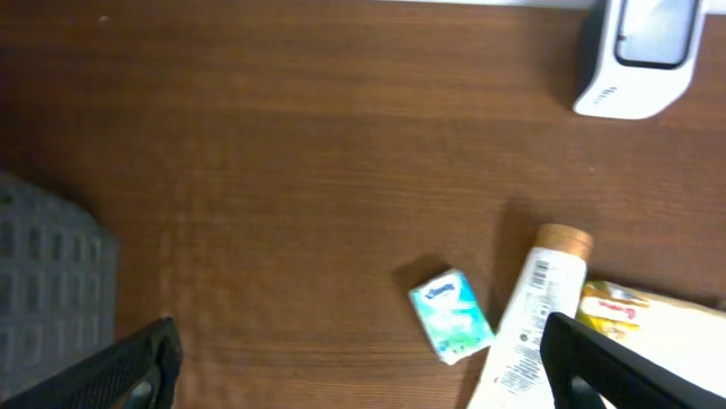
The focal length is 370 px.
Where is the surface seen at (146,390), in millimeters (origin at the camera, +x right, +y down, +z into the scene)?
(-49, 42, 82)

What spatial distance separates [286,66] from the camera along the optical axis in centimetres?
42.6

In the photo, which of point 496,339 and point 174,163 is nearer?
point 496,339

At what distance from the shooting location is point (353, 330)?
36.7 cm

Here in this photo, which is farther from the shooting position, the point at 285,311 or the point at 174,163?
the point at 174,163

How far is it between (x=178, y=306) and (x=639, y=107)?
0.524 meters

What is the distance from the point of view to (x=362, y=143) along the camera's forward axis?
16.05 inches

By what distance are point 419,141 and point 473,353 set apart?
0.227m

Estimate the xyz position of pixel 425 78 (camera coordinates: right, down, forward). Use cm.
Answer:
(7.1, -14.6, 42.4)

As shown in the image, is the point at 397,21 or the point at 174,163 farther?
the point at 397,21

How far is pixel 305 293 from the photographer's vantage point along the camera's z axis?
374 millimetres

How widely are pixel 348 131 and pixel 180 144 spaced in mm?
186

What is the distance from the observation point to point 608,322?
1.098ft

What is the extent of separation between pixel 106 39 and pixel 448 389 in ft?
1.790

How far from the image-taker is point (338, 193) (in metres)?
0.396

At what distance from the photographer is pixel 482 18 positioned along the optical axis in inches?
17.33

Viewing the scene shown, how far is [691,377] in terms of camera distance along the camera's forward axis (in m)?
0.330

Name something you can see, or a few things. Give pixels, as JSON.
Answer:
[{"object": "dark plastic mesh basket", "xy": [45, 260]}]
